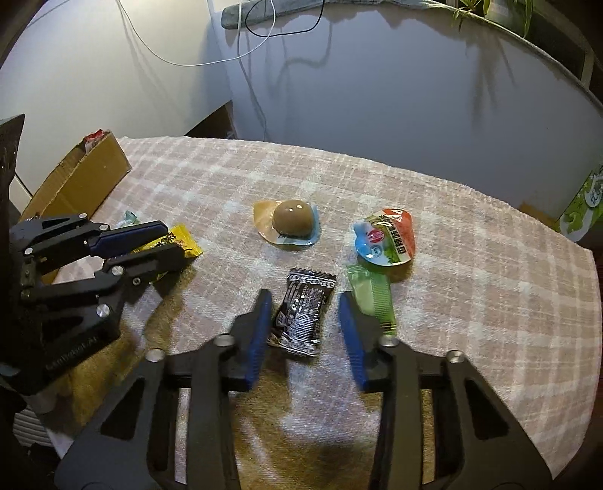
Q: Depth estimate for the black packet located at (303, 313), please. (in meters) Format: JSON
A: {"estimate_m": 0.116}
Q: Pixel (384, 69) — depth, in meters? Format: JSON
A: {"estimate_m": 0.402}
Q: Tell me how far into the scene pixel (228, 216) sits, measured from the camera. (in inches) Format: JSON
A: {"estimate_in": 6.7}
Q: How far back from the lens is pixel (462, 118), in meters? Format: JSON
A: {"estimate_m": 0.398}
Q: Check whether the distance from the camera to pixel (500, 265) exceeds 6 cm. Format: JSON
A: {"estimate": true}
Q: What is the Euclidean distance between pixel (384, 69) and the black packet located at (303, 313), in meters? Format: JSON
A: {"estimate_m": 0.543}
